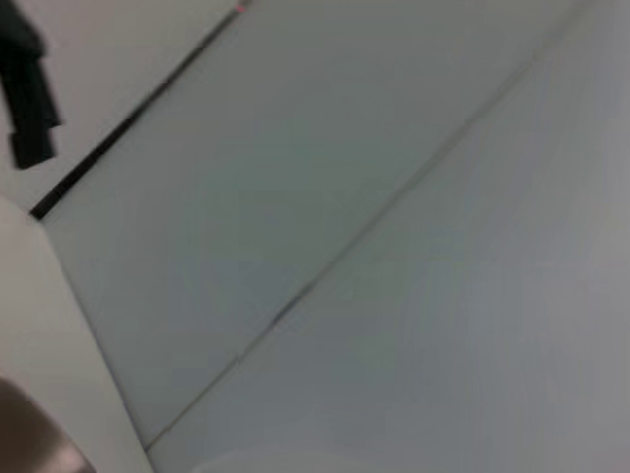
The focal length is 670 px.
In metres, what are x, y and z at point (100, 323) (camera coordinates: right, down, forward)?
(-0.223, 0.091, 0.702)

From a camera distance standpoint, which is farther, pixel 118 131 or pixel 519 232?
pixel 118 131

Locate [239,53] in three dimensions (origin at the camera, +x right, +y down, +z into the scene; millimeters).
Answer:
(-91, -218, 809)

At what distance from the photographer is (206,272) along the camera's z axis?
65.6 cm

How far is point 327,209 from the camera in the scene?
0.611 metres

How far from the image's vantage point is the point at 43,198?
854 mm

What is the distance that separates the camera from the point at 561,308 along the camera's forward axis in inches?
17.80

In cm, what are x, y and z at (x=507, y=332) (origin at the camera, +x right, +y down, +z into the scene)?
(13.3, 6.6, 46.4)

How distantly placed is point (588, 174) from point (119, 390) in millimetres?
452

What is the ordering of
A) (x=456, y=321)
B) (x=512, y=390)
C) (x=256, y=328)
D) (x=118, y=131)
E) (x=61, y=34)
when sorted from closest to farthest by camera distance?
(x=512, y=390)
(x=456, y=321)
(x=256, y=328)
(x=61, y=34)
(x=118, y=131)

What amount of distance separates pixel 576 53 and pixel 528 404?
291 mm

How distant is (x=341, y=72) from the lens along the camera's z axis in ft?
2.276

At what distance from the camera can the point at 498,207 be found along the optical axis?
1.698ft

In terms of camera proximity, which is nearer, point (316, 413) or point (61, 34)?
point (316, 413)

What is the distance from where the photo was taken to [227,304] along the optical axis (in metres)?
0.619

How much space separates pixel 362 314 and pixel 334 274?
1.99 inches

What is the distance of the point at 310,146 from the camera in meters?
0.665

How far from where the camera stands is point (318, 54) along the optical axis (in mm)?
726

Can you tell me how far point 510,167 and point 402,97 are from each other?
5.70 inches

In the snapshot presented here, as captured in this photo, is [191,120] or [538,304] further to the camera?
[191,120]

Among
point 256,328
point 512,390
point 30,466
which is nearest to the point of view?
point 30,466

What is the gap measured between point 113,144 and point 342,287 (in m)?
0.437

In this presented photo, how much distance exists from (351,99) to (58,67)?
35.2 centimetres
